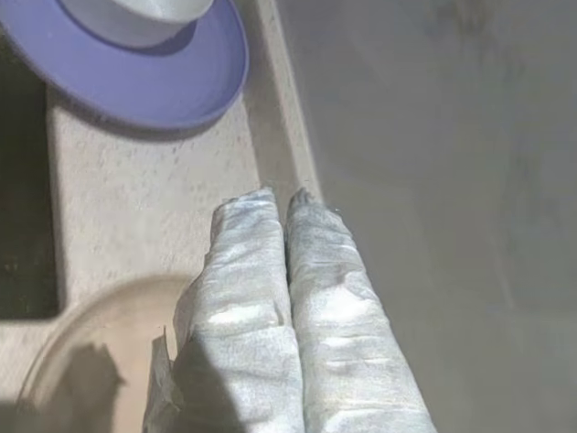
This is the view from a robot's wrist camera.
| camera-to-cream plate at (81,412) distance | 29.6 cm. |
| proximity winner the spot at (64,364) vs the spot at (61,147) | The spot at (64,364). |
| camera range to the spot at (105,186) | 37.3 cm. |
